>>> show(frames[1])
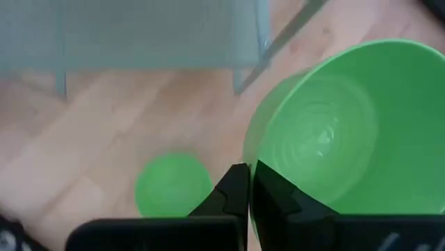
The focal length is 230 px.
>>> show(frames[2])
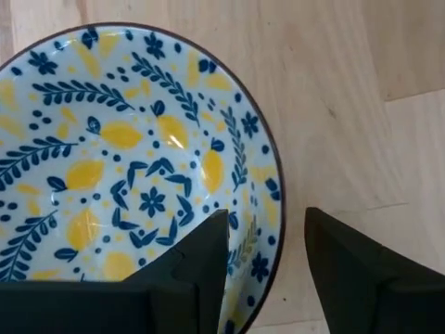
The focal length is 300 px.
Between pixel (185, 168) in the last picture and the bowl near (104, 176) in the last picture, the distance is four centimetres.
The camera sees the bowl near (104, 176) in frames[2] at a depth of fourteen centimetres.
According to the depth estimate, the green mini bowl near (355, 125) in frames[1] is fourteen centimetres from the camera.
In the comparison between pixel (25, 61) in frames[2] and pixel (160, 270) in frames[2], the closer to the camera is pixel (160, 270) in frames[2].
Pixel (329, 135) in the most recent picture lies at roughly fourteen centimetres from the camera.
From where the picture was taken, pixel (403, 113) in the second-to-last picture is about fourteen centimetres away.
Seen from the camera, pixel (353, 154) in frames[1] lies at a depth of fifteen centimetres.
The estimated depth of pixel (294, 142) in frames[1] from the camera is fourteen centimetres.
